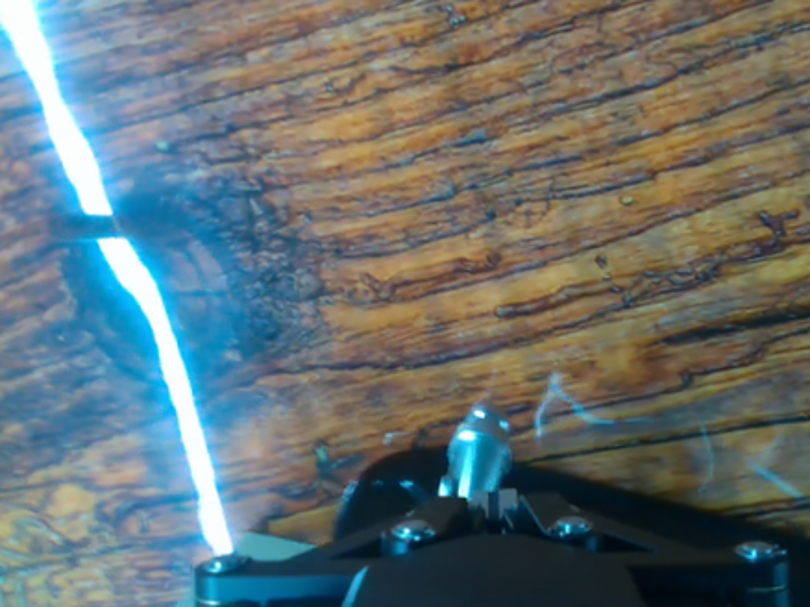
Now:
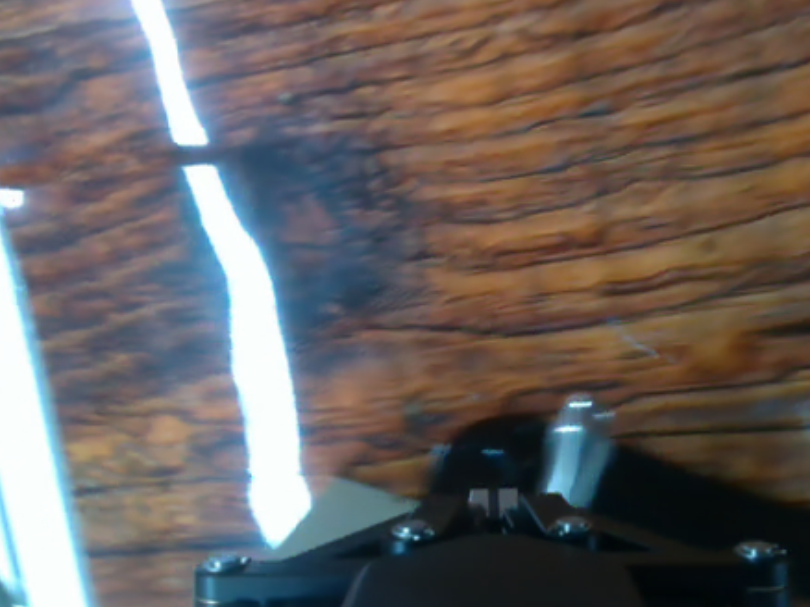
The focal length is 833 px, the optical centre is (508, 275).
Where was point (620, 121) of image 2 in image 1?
[502, 145]
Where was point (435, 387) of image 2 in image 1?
[344, 428]
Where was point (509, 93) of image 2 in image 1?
[388, 127]
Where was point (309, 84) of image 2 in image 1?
[186, 130]
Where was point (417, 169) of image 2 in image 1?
[304, 207]
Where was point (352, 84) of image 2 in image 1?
[229, 128]
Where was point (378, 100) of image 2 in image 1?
[257, 142]
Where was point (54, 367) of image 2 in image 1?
out of view
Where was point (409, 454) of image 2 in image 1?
[321, 502]
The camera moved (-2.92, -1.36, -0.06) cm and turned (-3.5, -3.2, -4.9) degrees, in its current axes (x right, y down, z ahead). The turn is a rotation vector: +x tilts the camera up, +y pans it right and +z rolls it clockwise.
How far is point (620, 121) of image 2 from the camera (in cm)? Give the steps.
Same point in image 1: (502, 145)
Lens distortion: small
Corrected for the turn = (502, 145) rotated by (3.5, 3.2, 4.9) degrees = (562, 94)
Shift in x = 562 - 620 = -58 px
Pixels from centre = 562 - 508 = 54 px
Depth = (focal length * move right - pixels from centre * move ahead) / shift = (833 * (-2.92) - 54 * (-0.06)) / (-58) = (-2432.36 - (-3.24)) / (-58) = -2429.12 / (-58) = 41.9 cm
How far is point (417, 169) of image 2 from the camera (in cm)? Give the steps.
Same point in image 1: (304, 207)
Lens distortion: small
Corrected for the turn = (304, 207) rotated by (3.5, 3.2, 4.9) degrees = (360, 141)
Shift in x = 360 - 417 = -57 px
Pixels from centre = 360 - 508 = -148 px
Depth = (focal length * move right - pixels from centre * move ahead) / shift = (833 * (-2.92) - (-148) * (-0.06)) / (-57) = (-2432.36 - 8.88) / (-57) = -2441.24 / (-57) = 42.8 cm
